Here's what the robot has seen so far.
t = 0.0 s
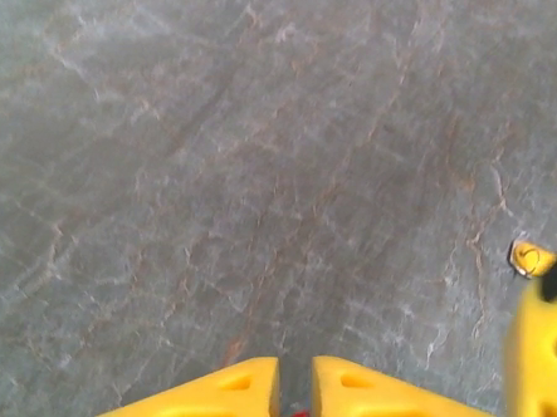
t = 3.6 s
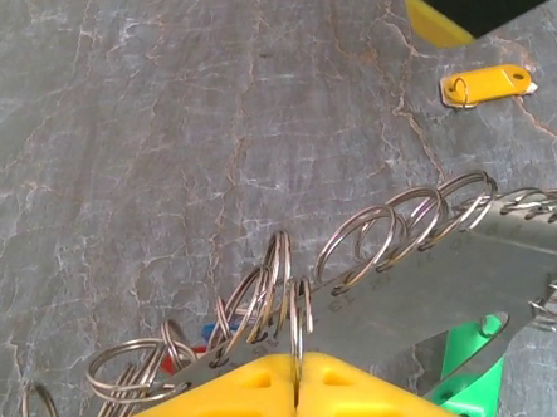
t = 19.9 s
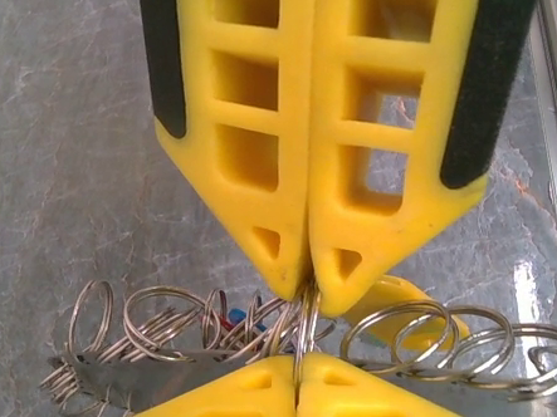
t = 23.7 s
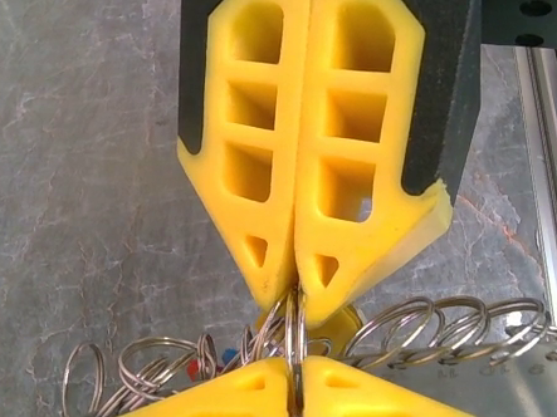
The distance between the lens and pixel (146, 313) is 25 centimetres.
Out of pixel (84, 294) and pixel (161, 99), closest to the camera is pixel (84, 294).
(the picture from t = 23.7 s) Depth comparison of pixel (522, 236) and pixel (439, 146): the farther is pixel (522, 236).
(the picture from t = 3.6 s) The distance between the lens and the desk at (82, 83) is 31 centimetres.
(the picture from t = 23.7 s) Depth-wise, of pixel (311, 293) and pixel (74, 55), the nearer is pixel (311, 293).
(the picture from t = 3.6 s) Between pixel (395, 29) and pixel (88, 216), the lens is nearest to pixel (88, 216).
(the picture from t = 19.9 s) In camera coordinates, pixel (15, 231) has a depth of 27 centimetres.
